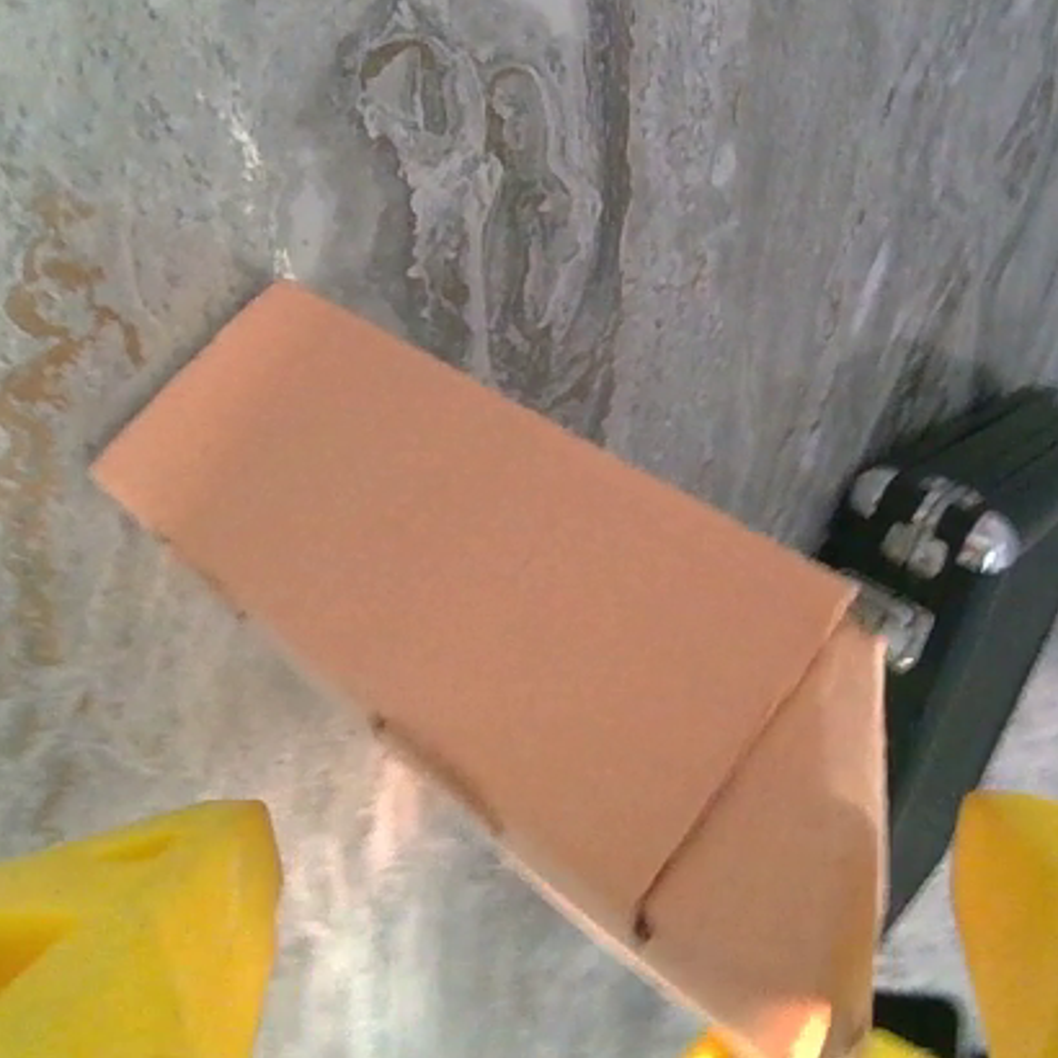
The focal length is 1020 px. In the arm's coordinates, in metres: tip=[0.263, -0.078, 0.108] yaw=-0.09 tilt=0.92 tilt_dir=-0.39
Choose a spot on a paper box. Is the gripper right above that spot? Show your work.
Paper box: pixel (643, 687)
Going straight down, the gripper lands at: (71, 451)
Offset right in the image ≈ 0.022 m
Offset up in the image ≈ -0.007 m
Image right, in the arm's axes = (cos(yaw), sin(yaw)) = (cos(-0.09), sin(-0.09)) = (0.996, -0.090)
Image up, in the arm's axes = (-sin(yaw), cos(yaw)) = (0.090, 0.996)
Move = offset right × image right + offset up × image up = 0.022 × (0.996, -0.090) + (-0.007) × (0.090, 0.996) = (0.021, -0.009) m
Goal = tip + move = (0.263, -0.078) + (0.021, -0.009) = (0.284, -0.087) m
Length of the move = √(0.021² + (-0.009)²) = 0.023 m
Lined up (within 0.02 m)? 0.023 ≥ 0.02, so no
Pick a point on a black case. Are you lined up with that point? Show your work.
Black case: pixel (963, 532)
Going straight down, the gripper lands at: (71, 451)
Offset right in the image ≈ 0.249 m
Offset up in the image ≈ -0.160 m
Image right, in the arm's axes = (cos(yaw), sin(yaw)) = (cos(-0.09), sin(-0.09)) = (0.996, -0.090)
Image up, in the arm's axes = (-sin(yaw), cos(yaw)) = (0.090, 0.996)
Move = offset right × image right + offset up × image up = 0.249 × (0.996, -0.090) + (-0.160) × (0.090, 0.996) = (0.234, -0.182) m
Goal = tip + move = (0.263, -0.078) + (0.234, -0.182) = (0.497, -0.260) m
Length of the move = √(0.234² + (-0.182)²) = 0.296 m
Lined up (within 0.02 m)? 0.296 ≥ 0.02, so no
